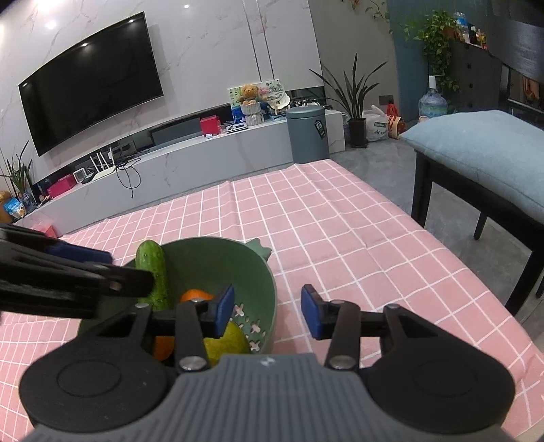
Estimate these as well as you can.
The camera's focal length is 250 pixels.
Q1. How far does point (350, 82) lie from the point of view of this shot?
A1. 1.7 m

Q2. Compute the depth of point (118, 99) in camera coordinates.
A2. 1.4 m

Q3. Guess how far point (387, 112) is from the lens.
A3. 1.9 m

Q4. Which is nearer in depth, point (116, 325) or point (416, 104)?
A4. Point (116, 325)

